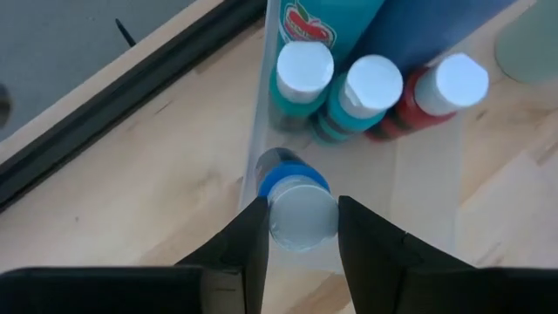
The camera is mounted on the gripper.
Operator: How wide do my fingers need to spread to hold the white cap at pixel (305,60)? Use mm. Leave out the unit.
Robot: 28
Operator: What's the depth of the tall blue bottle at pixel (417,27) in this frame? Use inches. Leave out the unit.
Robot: 5.0
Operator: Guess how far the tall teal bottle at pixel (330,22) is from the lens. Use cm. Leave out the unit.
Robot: 12.7
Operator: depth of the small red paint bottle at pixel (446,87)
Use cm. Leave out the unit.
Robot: 13.6
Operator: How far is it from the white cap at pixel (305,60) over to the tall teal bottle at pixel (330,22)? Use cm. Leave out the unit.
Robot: 2.1
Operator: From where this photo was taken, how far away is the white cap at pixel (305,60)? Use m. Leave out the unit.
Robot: 0.140
